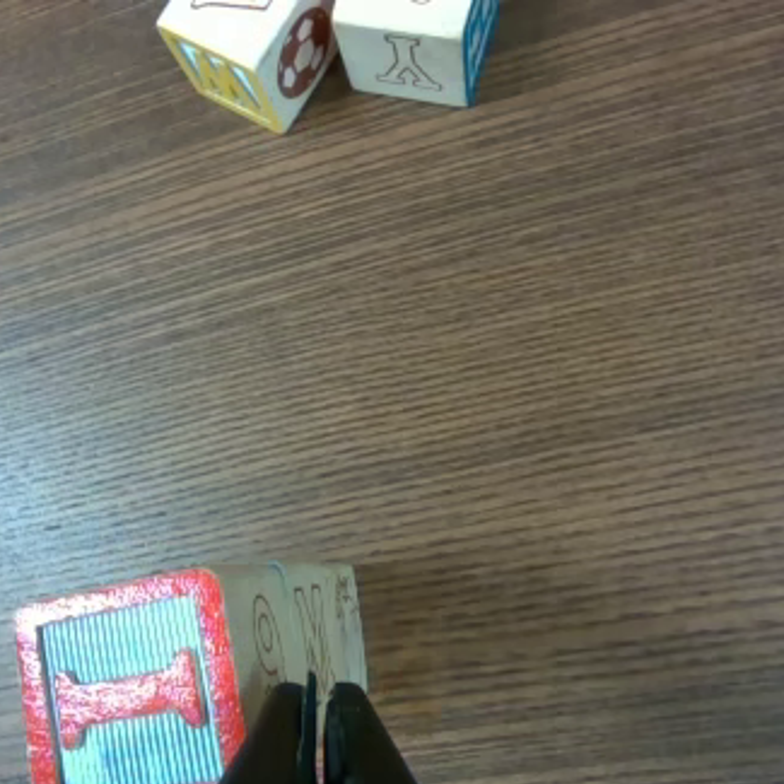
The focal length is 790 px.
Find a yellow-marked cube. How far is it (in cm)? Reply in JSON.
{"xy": [254, 47], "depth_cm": 17.7}
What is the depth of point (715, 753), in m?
0.16
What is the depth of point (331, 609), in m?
0.15
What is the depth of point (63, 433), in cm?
20.8
